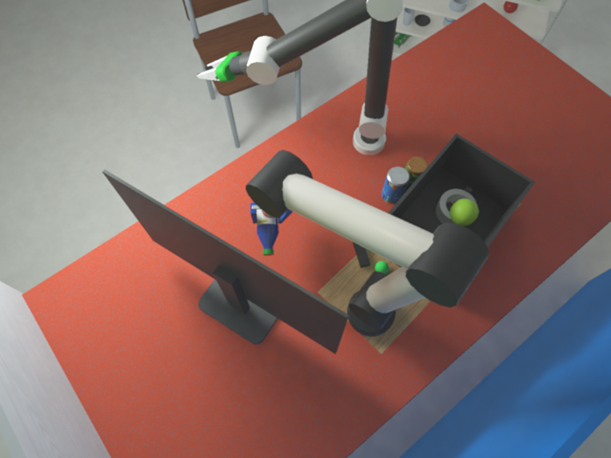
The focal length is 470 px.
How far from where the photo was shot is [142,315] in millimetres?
1332

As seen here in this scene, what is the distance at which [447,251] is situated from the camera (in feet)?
2.594

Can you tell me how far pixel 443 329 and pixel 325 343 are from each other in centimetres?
37.0

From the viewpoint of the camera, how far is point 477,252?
0.798 meters

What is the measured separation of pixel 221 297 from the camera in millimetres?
1344

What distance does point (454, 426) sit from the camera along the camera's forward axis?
167.9 cm

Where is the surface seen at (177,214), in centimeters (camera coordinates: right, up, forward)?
(-26.0, 2.9, 95.9)

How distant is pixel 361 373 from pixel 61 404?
74.7 cm

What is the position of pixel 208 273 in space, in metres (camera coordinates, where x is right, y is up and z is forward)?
(-0.264, -0.122, 1.276)

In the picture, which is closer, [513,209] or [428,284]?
[428,284]

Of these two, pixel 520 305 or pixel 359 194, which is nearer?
pixel 359 194

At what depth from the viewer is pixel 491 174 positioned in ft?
4.604

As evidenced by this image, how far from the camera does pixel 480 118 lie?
1.622 meters

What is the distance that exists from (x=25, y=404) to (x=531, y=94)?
1751mm

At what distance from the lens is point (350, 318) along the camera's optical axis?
4.248 ft

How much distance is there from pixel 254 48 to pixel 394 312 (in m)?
0.793

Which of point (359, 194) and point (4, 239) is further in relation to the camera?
point (4, 239)

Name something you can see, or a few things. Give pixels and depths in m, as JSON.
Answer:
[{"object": "block", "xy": [361, 256], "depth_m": 1.388}, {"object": "can", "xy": [395, 185], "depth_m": 1.375}, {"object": "monitor", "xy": [235, 277], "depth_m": 1.085}]
